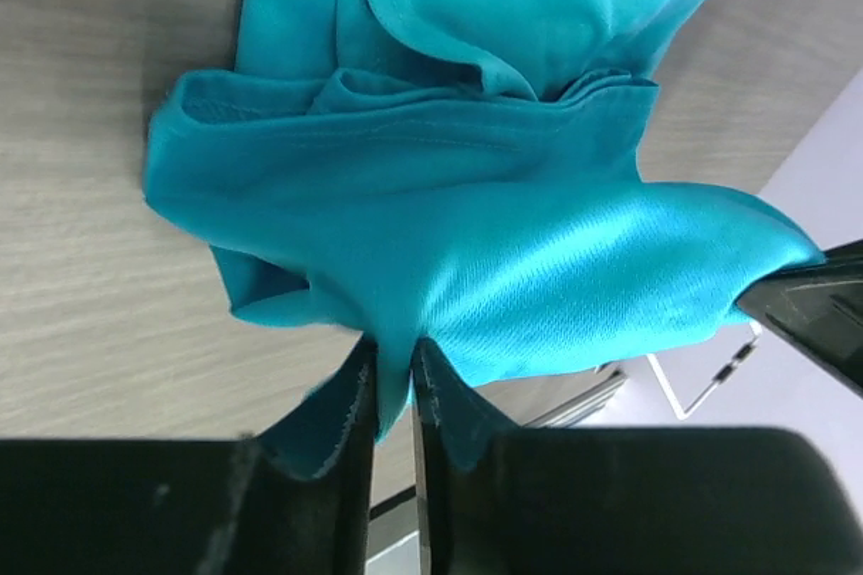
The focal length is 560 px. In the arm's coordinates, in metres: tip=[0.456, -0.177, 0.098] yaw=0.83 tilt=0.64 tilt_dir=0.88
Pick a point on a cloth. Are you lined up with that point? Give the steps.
Cloth: pixel (406, 169)
Where the gripper would land if it went straight down: (259, 179)
Error right in the picture ~ 0.039 m
Error up in the picture ~ 0.007 m
Picture right, in the arm's axes = (cos(yaw), sin(yaw)) = (cos(0.83), sin(0.83)) = (0.675, 0.738)
Picture up, in the arm's axes = (-sin(yaw), cos(yaw)) = (-0.738, 0.675)
Move = error right * picture right + error up * picture up = 0.039 * (0.675, 0.738) + 0.007 * (-0.738, 0.675) = (0.021, 0.034) m
New position = tip + move = (0.456, -0.177) + (0.021, 0.034) = (0.477, -0.143) m
Length of the move = sqrt(0.021**2 + 0.034**2) = 0.040 m
Lined up (within 0.02 m)? 0.040 >= 0.02, so no
